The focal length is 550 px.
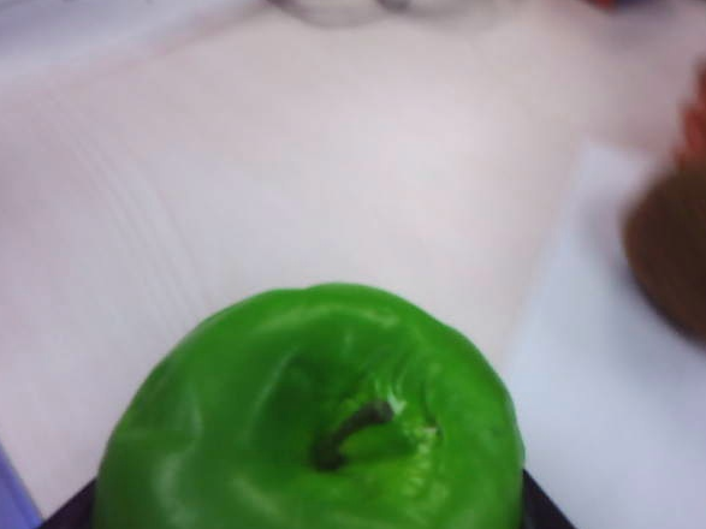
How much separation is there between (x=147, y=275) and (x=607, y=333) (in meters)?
0.170

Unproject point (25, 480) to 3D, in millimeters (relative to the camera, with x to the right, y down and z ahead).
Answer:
(-95, 62, 161)

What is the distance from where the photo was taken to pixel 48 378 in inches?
7.18

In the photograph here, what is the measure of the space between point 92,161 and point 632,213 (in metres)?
0.228

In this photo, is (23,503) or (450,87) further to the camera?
(450,87)

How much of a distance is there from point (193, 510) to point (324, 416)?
0.026 meters

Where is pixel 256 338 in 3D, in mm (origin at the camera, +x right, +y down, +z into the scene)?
(-16, 13, 94)

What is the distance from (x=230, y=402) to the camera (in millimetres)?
84

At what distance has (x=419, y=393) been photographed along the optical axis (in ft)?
0.307

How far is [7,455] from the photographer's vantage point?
6.52 inches

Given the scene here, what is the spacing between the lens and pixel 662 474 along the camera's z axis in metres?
0.160

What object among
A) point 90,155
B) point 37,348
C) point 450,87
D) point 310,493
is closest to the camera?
point 310,493

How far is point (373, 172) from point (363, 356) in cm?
16.2

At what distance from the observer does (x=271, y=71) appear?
0.303 m

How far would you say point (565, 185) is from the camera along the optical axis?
24.1cm

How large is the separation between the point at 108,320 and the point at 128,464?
5.04 inches

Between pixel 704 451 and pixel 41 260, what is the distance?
24.0cm

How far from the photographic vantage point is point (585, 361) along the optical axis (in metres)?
0.184

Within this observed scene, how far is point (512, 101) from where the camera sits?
28.3 centimetres

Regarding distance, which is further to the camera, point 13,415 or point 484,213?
point 484,213

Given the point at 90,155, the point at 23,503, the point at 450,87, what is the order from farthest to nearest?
the point at 450,87 → the point at 90,155 → the point at 23,503

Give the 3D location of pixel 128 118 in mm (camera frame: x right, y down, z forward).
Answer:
(-112, -73, 275)
